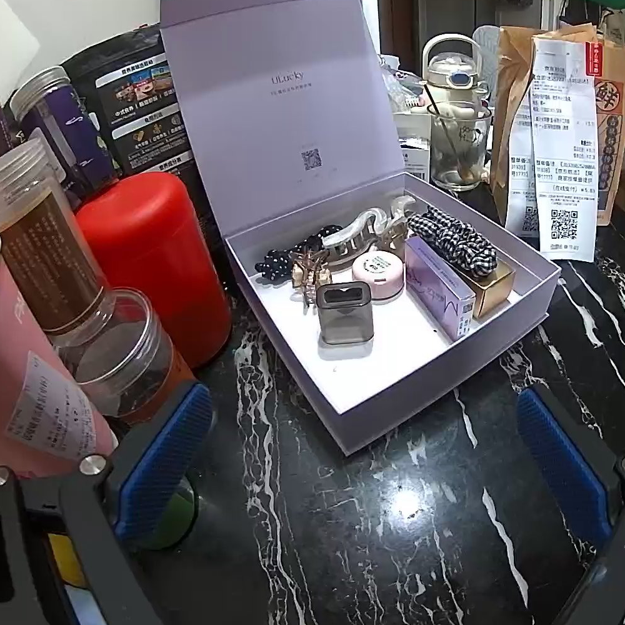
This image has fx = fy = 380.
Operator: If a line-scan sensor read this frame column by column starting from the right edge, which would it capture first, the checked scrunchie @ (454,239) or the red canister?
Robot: the checked scrunchie
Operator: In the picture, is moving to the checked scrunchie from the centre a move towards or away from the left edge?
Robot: away from
